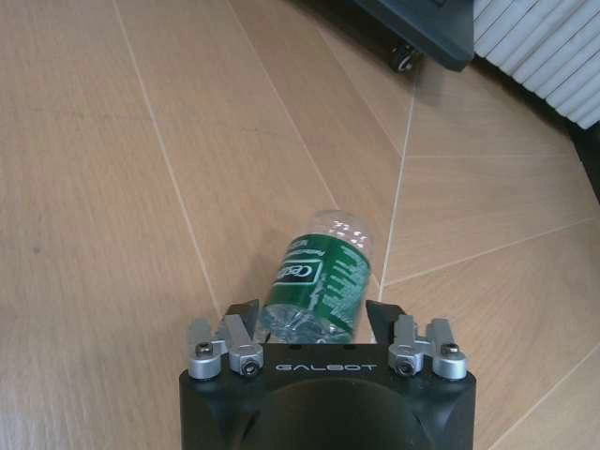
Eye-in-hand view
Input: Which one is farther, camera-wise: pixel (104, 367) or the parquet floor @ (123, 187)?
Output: the parquet floor @ (123, 187)
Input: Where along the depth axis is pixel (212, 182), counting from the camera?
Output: roughly 30.9 centimetres
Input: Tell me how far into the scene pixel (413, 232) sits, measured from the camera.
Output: roughly 41.4 centimetres
